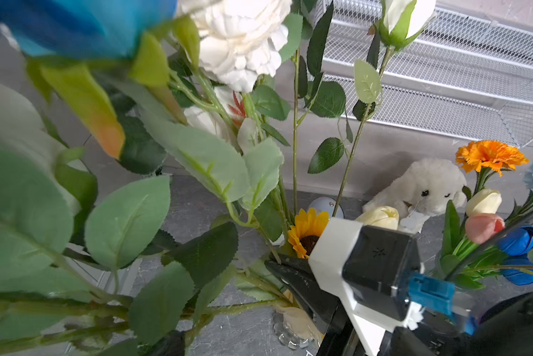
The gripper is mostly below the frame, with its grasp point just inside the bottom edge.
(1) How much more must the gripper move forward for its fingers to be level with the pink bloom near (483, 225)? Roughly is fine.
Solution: Around 19 cm to go.
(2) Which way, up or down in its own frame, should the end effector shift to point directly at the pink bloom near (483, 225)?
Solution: Move the gripper down.
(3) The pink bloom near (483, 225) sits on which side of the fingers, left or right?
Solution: My answer: right.
